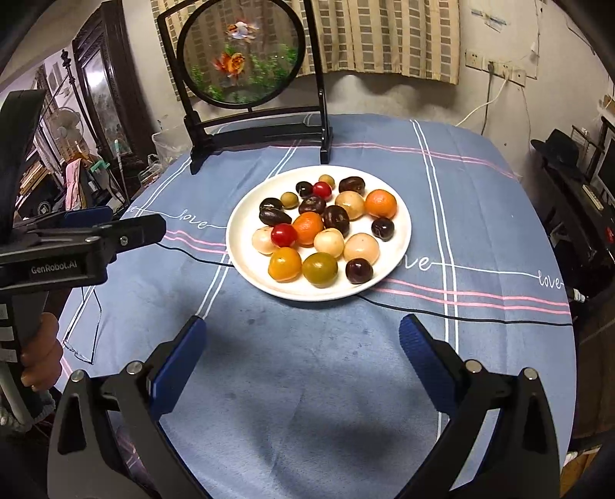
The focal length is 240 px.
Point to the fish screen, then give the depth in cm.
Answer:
[240,52], 35.6 cm

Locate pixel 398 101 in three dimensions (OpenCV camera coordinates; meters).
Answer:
(0.436, -0.702, 0.882)

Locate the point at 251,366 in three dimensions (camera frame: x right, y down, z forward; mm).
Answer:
(-58, 128, 234)

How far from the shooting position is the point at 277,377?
0.22 metres

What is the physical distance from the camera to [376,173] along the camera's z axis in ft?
1.34

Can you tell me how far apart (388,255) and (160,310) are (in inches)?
12.92

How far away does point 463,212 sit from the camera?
1.029 feet

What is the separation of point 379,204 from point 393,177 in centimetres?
12.5

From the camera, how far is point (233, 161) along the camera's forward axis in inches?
20.81

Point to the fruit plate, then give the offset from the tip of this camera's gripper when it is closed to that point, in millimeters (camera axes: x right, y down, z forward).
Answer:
(235, 234), offset (-102, -60, 201)

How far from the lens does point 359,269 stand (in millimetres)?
255

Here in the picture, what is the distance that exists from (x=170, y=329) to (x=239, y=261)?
0.14 m

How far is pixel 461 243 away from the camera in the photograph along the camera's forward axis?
0.28m

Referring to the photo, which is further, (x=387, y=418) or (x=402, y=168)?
(x=402, y=168)

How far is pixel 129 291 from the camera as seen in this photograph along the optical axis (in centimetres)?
32.0

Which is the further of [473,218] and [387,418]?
[473,218]

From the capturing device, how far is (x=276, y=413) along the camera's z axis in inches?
7.67

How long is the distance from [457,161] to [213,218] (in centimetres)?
50.1

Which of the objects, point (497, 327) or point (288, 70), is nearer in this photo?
point (497, 327)
